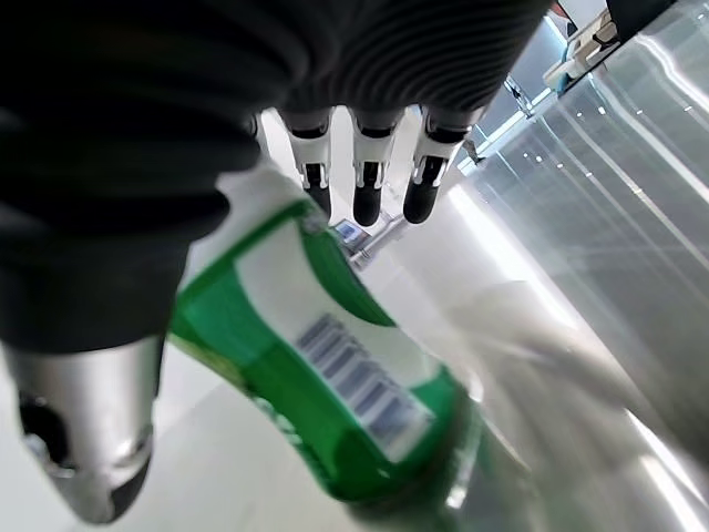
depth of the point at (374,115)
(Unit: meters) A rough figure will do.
0.12
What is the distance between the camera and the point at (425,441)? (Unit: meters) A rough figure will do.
0.10
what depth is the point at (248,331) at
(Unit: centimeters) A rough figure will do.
9
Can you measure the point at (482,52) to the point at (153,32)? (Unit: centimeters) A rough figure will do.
6
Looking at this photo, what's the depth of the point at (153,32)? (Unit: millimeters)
40
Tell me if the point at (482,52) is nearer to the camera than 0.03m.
no
